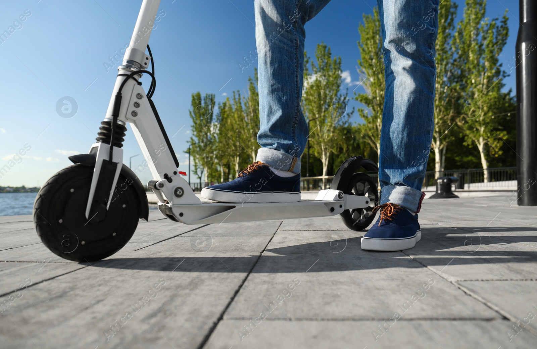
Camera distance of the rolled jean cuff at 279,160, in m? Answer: 1.036 m.
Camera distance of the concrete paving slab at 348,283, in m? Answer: 0.642 m.
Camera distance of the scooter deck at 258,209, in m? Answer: 0.936 m.
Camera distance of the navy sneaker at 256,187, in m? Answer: 0.980 m.
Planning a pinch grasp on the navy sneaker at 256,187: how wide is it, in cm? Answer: 11.1 cm.
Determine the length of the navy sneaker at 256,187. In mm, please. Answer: 272 mm.
